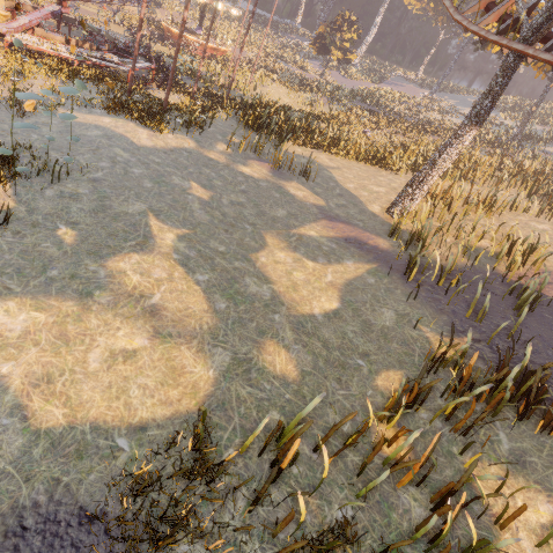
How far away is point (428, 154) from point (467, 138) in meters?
12.1

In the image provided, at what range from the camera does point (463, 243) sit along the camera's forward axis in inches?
515

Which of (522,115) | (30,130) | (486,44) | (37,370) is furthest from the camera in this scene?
(522,115)

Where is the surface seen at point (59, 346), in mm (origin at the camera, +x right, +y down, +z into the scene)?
(-3413, 1085, 5600)

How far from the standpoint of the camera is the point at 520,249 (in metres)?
13.4

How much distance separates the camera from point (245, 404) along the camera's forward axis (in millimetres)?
6243

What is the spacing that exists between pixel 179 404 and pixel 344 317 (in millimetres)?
4743

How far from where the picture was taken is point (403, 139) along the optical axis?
92.0ft

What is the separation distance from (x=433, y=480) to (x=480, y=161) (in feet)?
80.3

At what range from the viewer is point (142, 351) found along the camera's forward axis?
617cm

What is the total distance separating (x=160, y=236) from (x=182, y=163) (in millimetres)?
5009

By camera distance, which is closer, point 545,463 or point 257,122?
point 545,463

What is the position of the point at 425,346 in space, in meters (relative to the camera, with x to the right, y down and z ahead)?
(3.45, 1.61, 9.22)

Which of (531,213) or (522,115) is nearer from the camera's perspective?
(531,213)

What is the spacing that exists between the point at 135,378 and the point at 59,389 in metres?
1.07

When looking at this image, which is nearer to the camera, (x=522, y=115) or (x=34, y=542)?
(x=34, y=542)

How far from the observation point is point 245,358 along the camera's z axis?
6.99 m

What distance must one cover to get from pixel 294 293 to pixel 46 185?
6.66m

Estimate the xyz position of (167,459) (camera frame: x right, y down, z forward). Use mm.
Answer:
(-1503, 2460, 5067)

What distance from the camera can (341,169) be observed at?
1903 cm

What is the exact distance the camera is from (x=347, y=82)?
4938 cm

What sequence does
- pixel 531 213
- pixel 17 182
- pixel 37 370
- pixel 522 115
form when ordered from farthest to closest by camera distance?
1. pixel 522 115
2. pixel 531 213
3. pixel 17 182
4. pixel 37 370

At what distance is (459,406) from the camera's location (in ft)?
24.2
